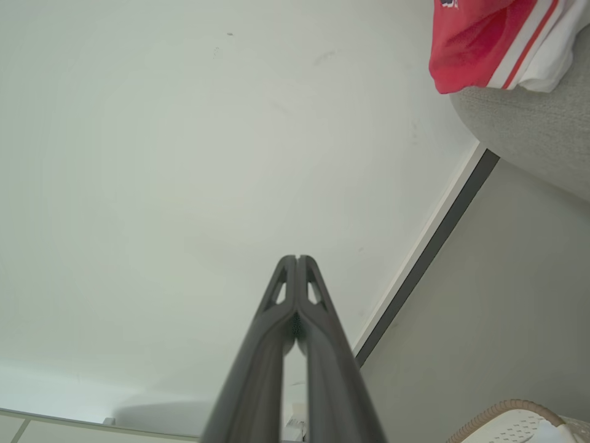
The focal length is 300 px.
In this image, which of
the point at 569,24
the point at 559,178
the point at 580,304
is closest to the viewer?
the point at 569,24

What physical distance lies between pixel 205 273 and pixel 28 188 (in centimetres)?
38.8

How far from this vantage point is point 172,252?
69.6 cm

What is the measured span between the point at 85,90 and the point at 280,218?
0.418 m

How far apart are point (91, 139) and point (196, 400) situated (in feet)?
2.775

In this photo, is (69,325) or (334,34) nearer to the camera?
(334,34)

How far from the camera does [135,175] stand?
60.9 centimetres

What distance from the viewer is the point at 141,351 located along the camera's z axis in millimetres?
841

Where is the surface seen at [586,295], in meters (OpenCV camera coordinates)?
(0.425, 0.106, 0.409)

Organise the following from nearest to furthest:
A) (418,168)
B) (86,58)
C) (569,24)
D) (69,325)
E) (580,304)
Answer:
(569,24) < (580,304) < (86,58) < (418,168) < (69,325)

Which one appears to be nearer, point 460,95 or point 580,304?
point 460,95

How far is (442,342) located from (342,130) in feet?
1.658

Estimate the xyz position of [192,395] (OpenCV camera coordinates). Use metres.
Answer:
(-0.340, 0.573, 0.950)

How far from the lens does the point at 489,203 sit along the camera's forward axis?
0.637 m

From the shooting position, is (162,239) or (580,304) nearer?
(580,304)

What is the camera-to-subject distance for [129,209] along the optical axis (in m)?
0.640

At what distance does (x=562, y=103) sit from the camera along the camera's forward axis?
198mm

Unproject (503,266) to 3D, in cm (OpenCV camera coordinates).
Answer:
(39.9, 8.5, 56.1)

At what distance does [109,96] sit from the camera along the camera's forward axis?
54.1 centimetres

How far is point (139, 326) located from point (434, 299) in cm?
76.5

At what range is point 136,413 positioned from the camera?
979 millimetres

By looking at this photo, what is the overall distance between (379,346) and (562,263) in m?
0.543

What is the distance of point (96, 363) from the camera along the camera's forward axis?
85.1 centimetres
